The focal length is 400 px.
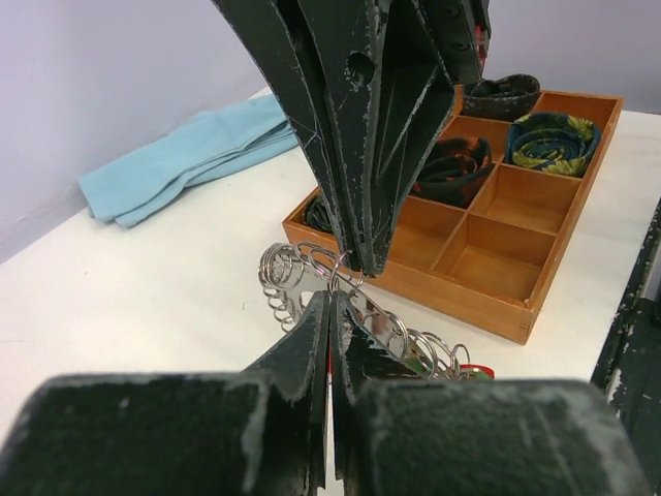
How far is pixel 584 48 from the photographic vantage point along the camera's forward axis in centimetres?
57.0

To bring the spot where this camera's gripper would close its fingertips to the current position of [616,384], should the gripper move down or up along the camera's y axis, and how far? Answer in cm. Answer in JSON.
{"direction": "down", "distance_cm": 8.3}

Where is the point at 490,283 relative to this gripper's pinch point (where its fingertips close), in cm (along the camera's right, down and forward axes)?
(14.6, 1.5, 22.9)

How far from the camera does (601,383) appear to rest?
0.301m

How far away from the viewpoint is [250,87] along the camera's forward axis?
2.752 ft

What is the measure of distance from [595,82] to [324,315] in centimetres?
66.3

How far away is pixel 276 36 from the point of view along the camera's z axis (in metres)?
0.110

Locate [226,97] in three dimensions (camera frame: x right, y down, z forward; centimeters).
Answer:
(-22.1, -30.0, 80.5)

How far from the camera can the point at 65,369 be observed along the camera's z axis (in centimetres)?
41.6

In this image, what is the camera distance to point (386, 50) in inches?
5.20

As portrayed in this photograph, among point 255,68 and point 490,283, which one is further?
point 255,68

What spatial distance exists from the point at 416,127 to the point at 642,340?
288mm

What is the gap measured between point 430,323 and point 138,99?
61.0 centimetres

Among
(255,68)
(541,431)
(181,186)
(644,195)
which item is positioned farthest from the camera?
(255,68)

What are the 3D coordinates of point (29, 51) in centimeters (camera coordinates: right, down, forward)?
(-42.0, -26.8, 54.6)

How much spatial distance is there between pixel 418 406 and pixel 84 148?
0.748 metres

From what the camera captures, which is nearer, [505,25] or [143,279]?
[143,279]

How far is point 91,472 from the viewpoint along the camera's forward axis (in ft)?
0.098

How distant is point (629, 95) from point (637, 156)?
0.169 m

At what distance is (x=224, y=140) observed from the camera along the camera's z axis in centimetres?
62.5

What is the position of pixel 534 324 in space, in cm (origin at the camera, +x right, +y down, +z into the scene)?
(17.0, 6.7, 34.6)

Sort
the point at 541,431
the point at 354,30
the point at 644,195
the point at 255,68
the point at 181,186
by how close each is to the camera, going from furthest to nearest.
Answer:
the point at 255,68 → the point at 181,186 → the point at 644,195 → the point at 354,30 → the point at 541,431

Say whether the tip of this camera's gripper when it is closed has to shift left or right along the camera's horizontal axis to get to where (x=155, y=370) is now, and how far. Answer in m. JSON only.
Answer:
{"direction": "left", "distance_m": 0.176}

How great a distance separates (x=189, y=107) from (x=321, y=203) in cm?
48.1

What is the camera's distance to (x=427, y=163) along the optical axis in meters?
0.433

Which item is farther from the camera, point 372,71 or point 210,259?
point 210,259

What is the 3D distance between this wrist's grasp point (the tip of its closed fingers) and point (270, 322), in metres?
0.271
